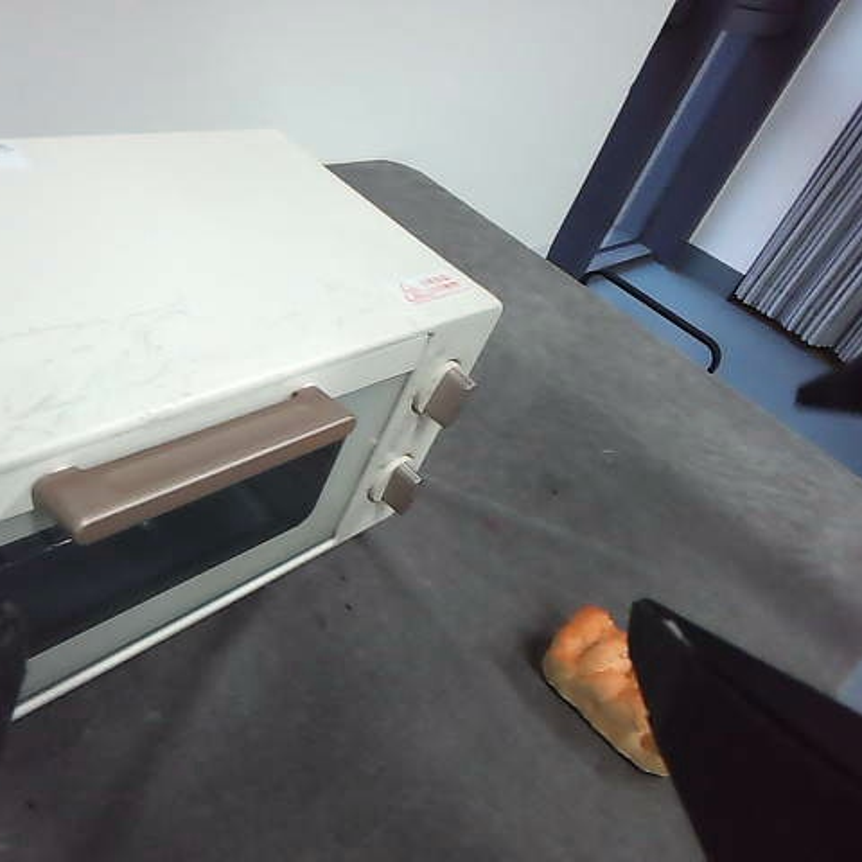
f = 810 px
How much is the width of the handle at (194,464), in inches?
1.0 in
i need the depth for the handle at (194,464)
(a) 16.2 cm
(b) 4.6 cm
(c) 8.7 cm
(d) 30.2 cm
d
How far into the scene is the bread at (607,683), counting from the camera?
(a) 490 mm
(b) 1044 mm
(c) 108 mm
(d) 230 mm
a
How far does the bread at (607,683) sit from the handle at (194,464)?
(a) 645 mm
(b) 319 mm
b
